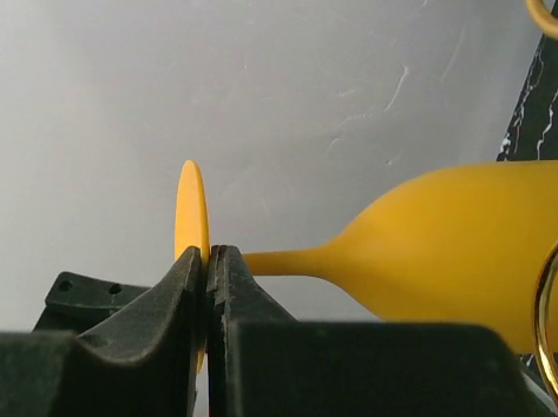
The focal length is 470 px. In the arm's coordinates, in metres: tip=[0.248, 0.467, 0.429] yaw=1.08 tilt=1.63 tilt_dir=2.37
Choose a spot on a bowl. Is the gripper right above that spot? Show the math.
Bowl: pixel (480, 244)
Going straight down, the gripper lands at: (422, 289)
Offset right in the image ≈ 0.019 m
Offset up in the image ≈ 0.005 m
Image right, in the arm's axes = (cos(yaw), sin(yaw)) = (cos(1.08), sin(1.08)) = (0.471, 0.882)
Image up, in the arm's axes = (-sin(yaw), cos(yaw)) = (-0.882, 0.471)
Move = offset right × image right + offset up × image up = 0.019 × (0.471, 0.882) + 0.005 × (-0.882, 0.471) = (0.005, 0.019) m
Target = tip + move = (0.248, 0.467) + (0.005, 0.019) = (0.253, 0.486) m
Length of the move = √(0.005² + 0.019²) = 0.01965 m
Lined up (within 0.02 m)? 0.01965 < 0.02, so yes
